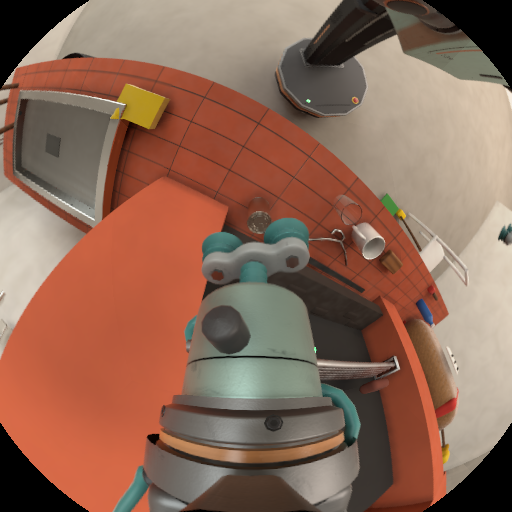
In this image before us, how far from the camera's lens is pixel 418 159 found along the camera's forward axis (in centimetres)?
105.9

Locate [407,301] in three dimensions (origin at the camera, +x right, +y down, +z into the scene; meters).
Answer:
(0.968, 0.291, 0.871)

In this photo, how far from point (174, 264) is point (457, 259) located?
70.33 inches

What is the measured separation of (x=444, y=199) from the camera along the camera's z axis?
1249mm

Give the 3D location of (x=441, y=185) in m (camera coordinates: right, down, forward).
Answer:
(2.019, -0.767, 1.160)

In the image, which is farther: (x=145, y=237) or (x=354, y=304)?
(x=354, y=304)

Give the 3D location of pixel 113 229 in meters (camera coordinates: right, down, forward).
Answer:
(-0.240, -0.045, 0.243)

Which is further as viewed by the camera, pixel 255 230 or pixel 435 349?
pixel 435 349

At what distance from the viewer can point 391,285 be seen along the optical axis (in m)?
0.762

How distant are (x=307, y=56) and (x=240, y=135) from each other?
811 mm

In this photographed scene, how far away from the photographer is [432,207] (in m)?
1.335

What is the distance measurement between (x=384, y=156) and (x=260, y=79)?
1.134 metres

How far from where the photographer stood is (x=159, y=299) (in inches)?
8.67

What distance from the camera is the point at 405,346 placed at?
573 mm

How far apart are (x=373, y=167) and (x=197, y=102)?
1.449 metres

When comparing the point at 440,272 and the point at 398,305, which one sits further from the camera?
the point at 440,272

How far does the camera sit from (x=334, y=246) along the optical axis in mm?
616

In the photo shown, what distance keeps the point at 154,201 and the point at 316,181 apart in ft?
1.397

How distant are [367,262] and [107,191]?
987 mm

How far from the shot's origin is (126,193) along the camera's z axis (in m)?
0.480

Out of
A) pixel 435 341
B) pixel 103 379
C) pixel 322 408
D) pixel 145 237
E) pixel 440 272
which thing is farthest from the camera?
pixel 440 272

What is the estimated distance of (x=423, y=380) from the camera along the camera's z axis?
0.457m

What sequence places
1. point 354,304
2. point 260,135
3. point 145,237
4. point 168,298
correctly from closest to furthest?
point 168,298 < point 145,237 < point 260,135 < point 354,304
